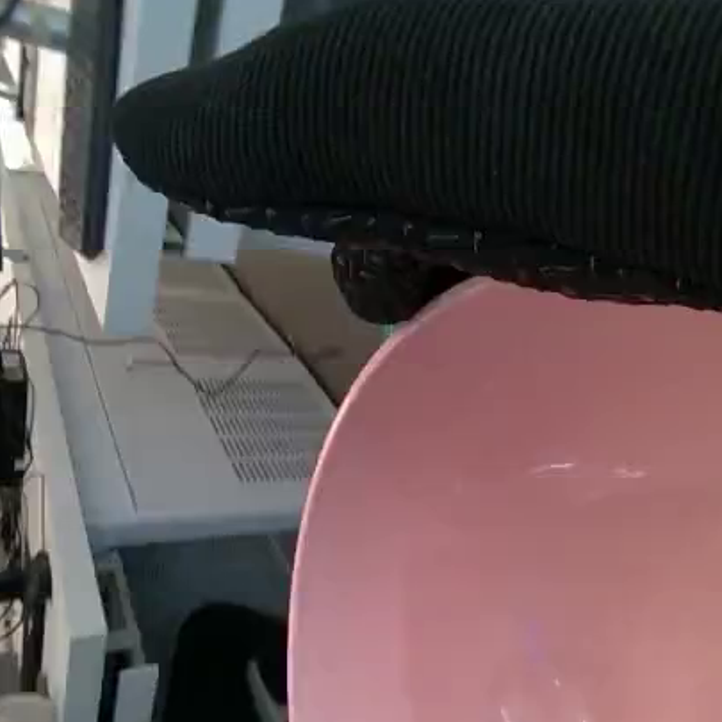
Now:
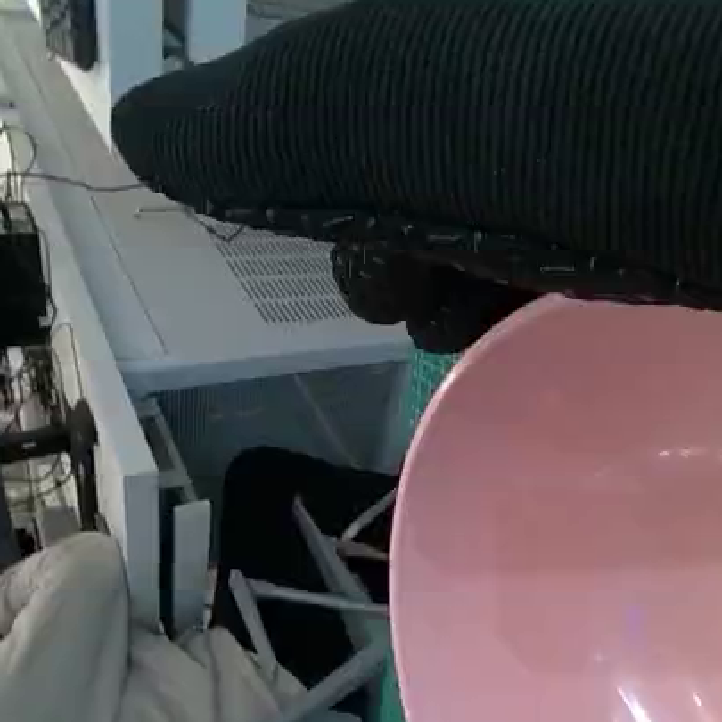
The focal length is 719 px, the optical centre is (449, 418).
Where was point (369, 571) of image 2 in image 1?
out of view
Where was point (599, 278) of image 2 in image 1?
on the gripper
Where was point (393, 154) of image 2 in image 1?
on the gripper
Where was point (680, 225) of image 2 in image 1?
on the gripper
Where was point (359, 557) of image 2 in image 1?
out of view
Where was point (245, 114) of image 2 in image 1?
on the gripper
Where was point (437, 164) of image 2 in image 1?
on the gripper
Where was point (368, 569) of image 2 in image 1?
out of view
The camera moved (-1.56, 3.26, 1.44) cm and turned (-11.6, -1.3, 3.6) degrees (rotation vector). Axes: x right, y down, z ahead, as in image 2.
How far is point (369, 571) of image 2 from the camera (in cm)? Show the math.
Match in image 1: out of view, so can't triangulate
Estimated depth ≈ 115.1 cm
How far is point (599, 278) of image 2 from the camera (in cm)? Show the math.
Match in image 1: it moves with the camera, so can't triangulate
Estimated depth ≈ 6.0 cm
